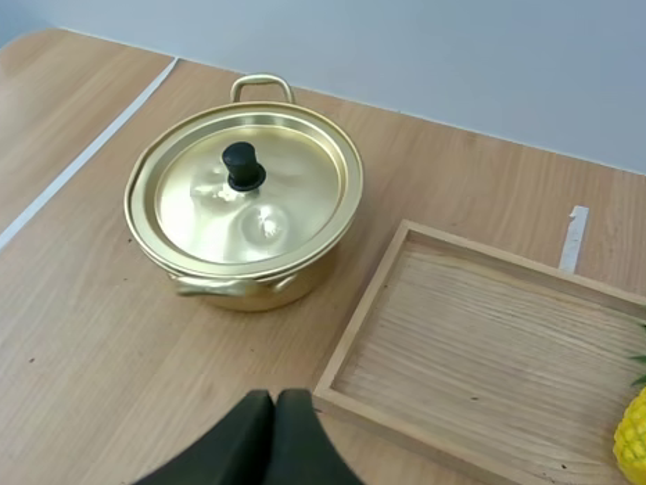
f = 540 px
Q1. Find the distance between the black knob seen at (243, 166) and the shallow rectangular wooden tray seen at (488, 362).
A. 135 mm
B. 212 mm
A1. B

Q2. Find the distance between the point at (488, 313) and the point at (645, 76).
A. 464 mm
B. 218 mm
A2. B

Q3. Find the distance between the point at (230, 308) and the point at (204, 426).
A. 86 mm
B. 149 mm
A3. A

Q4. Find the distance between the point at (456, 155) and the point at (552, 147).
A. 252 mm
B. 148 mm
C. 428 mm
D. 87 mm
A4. D

